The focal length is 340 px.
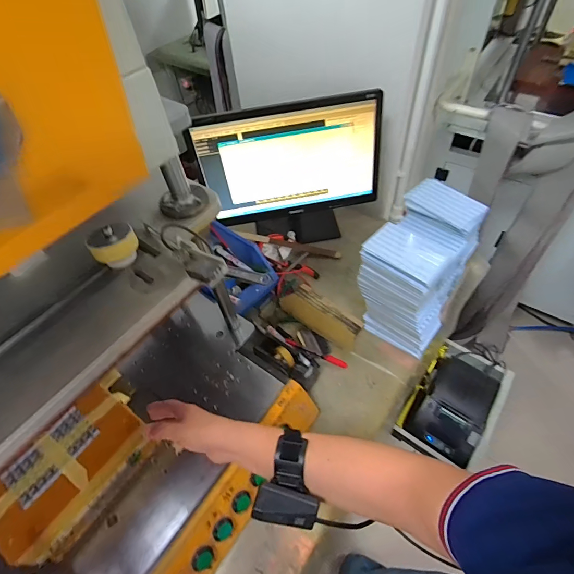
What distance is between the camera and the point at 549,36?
132.1 cm

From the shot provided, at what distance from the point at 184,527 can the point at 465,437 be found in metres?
0.59

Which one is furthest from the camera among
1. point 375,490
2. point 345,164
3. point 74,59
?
point 345,164

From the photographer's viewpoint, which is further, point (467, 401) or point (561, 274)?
point (561, 274)

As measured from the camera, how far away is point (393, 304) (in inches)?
25.58

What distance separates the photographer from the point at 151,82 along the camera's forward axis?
279 millimetres

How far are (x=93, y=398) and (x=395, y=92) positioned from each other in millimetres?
893

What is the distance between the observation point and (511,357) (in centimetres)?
134.9

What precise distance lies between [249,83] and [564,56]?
43.20 inches

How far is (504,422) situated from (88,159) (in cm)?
166.1

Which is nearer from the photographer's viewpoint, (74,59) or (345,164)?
(74,59)

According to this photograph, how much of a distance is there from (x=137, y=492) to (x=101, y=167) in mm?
513

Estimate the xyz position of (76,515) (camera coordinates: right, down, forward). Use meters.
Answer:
(-0.280, 0.306, 0.481)

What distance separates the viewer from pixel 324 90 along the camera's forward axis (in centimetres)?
97.3

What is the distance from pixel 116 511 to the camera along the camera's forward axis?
547mm

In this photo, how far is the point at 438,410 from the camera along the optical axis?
782mm

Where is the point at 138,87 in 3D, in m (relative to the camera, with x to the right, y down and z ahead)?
(-0.116, -0.157, 0.273)

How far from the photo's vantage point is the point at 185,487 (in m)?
0.55

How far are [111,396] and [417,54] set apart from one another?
0.89m

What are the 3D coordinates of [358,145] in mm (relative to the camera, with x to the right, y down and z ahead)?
(172, -339, 810)

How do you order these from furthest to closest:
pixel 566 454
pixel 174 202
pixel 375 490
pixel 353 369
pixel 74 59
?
pixel 566 454 → pixel 353 369 → pixel 174 202 → pixel 375 490 → pixel 74 59

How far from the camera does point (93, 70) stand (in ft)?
0.74

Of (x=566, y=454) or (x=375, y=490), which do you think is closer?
(x=375, y=490)
